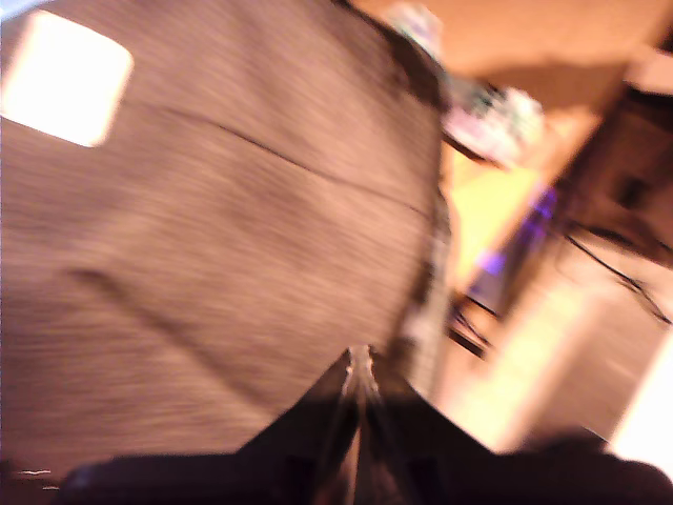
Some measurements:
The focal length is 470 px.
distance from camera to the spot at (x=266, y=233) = 264 mm
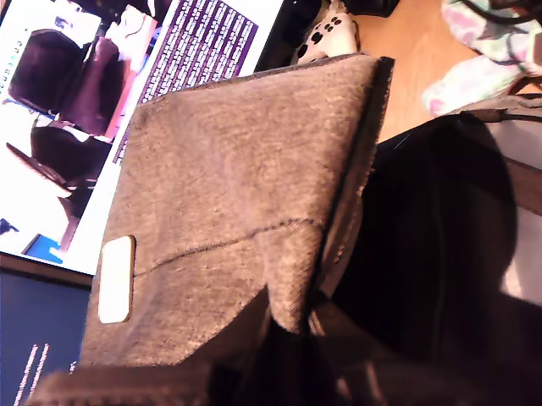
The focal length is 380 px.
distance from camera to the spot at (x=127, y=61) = 507 mm
